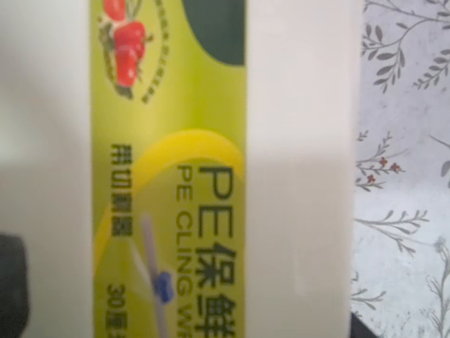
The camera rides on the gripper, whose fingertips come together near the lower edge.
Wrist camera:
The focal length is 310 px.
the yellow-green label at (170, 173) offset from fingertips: Left 0 centimeters, up 5 centimeters, back 1 centimeter.
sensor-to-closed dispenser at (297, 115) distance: 7 centimeters.
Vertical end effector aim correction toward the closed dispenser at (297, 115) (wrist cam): Up.
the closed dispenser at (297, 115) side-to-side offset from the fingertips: Right 2 centimeters.
